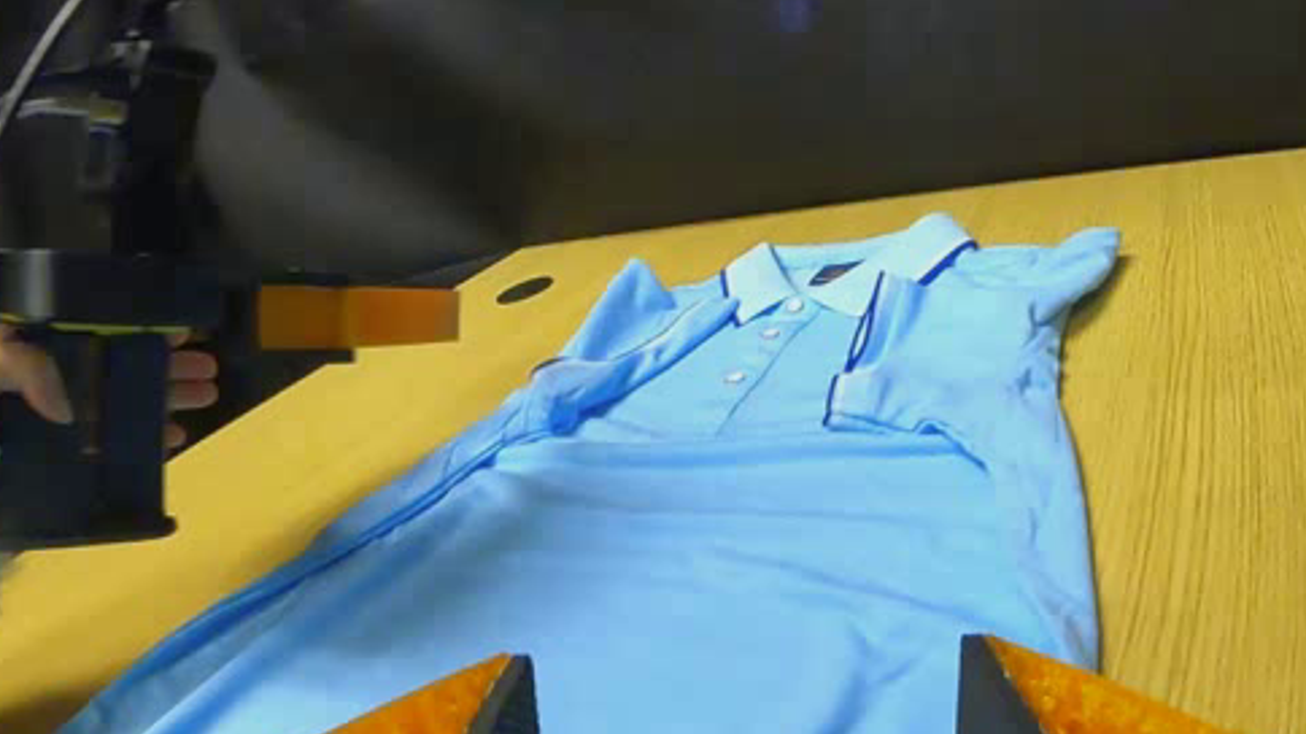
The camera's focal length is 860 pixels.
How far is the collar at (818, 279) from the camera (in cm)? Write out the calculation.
True span ≈ 14.7 cm
Opposite edges: (727, 295), (953, 256)
Span in the image = sqrt((953 - 727)^2 + (295 - 256)^2) = 229 px
Depth = focal length * true span / span in the image = 860 * 14.7 / 229 = 55.2 cm
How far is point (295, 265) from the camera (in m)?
0.93
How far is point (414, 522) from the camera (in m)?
0.38
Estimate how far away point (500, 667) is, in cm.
13.5
